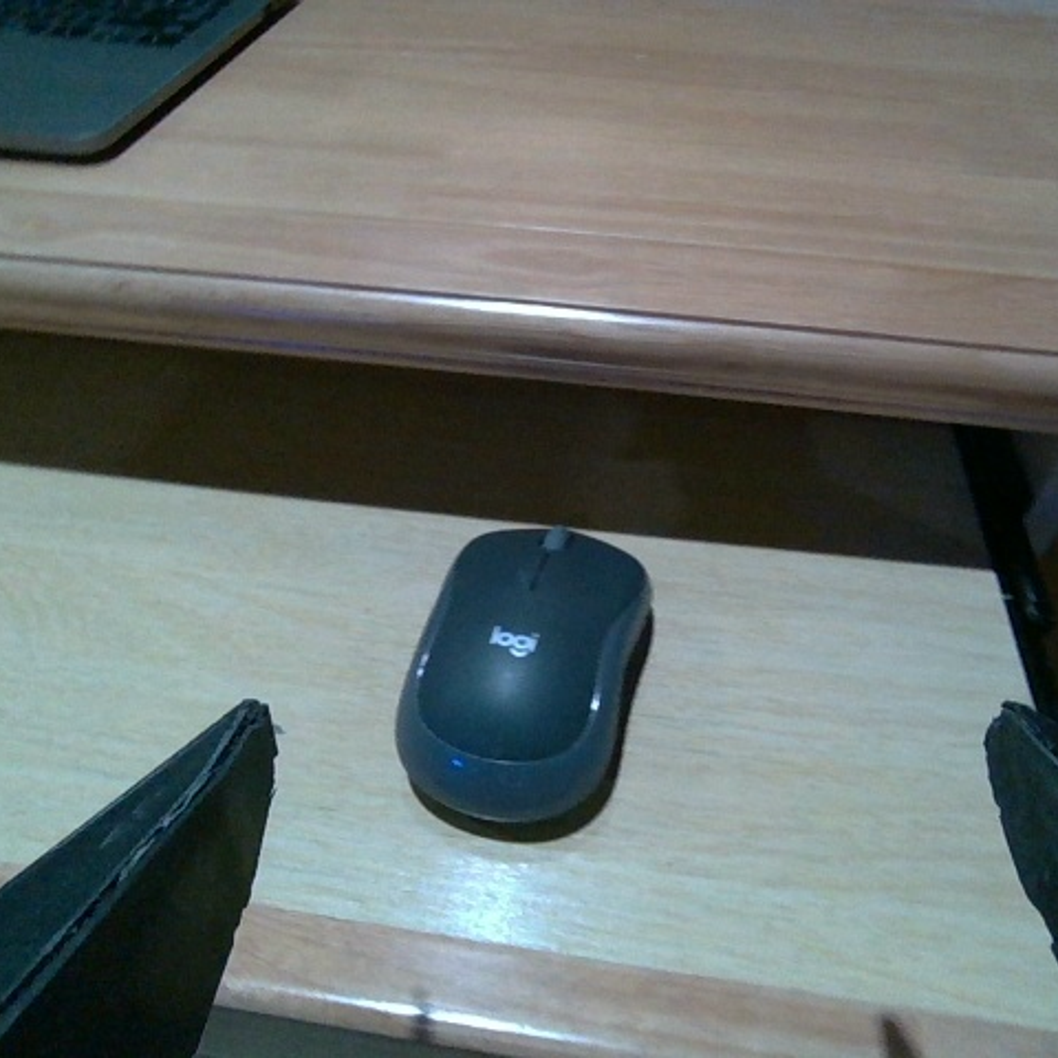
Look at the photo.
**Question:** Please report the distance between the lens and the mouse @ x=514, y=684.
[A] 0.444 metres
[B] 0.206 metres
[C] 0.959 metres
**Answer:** [B]

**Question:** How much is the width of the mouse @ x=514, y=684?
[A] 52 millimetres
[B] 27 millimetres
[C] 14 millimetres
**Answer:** [A]

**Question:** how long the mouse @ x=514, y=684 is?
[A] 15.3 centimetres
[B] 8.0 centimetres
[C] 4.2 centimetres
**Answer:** [B]

